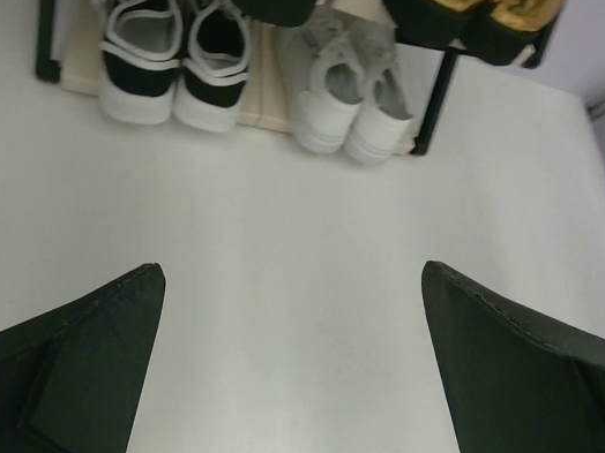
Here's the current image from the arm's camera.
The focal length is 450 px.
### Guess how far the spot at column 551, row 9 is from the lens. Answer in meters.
0.391 m.

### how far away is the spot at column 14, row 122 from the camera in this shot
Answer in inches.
18.1 in.

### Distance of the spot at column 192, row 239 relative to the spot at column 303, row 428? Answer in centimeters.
23.2 cm.

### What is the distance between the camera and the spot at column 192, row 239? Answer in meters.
0.495 m.

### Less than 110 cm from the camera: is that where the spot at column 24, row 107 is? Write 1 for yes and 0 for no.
1

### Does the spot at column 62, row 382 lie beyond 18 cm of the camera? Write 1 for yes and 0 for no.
0

